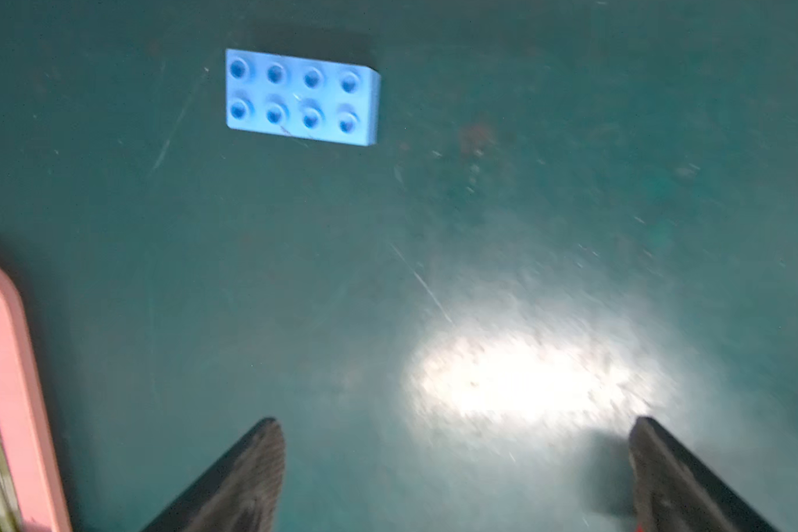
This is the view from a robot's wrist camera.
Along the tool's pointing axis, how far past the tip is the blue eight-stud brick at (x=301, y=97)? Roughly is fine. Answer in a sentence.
Moving straight along its axis, the tool tip reaches the level of the blue eight-stud brick at (x=301, y=97) after 5 inches.

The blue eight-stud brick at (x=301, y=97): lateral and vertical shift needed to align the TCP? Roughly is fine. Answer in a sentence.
To aim the arm at the blue eight-stud brick at (x=301, y=97), jog it 3 inches left and 2 inches up.

